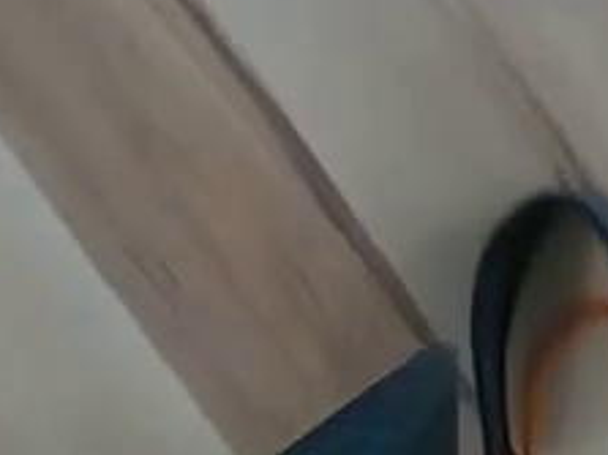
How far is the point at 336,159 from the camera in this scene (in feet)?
0.51

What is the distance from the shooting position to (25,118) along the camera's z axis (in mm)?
167

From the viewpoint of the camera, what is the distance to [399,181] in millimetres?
152

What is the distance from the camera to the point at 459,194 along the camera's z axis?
0.15 m

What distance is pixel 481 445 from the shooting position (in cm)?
15.7

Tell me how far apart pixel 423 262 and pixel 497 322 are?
0.02 meters

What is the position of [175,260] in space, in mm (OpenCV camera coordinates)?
(-21, 6, 165)

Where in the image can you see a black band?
(560,371)

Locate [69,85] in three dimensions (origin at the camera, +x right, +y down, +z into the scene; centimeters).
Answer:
(-3.8, -2.4, 16.4)

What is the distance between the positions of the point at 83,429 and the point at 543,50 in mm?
107

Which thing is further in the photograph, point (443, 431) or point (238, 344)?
point (238, 344)

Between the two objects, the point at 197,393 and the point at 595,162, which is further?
the point at 197,393

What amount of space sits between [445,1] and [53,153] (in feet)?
0.24

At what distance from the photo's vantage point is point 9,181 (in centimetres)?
17.0

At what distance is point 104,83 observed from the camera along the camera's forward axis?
16.2 centimetres

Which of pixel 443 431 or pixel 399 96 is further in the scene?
pixel 399 96

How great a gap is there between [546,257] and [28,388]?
9.7 centimetres

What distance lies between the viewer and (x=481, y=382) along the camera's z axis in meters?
0.15
